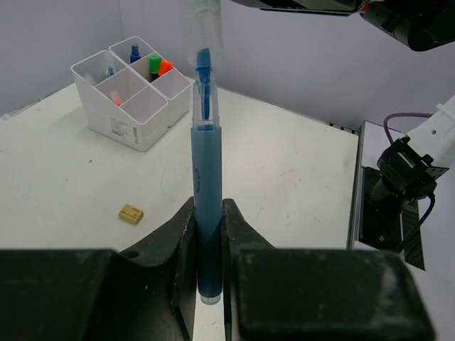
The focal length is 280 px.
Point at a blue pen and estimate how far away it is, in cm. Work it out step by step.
Pixel: (206, 131)
Opposite edges: (193, 176), (221, 175)
Apparent size = √((221 − 193)² + (176 − 175)²) = 28 px
Real size ≈ 1.0 cm
Depth = focal length × real size ÷ apparent size = 280 × 1.0 ÷ 28 = 10.0 cm
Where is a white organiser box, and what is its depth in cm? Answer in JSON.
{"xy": [151, 108], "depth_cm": 58.2}
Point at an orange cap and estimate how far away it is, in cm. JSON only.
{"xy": [166, 65], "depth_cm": 61.0}
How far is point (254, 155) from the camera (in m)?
0.59
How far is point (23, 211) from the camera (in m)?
0.43
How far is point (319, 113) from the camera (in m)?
0.77
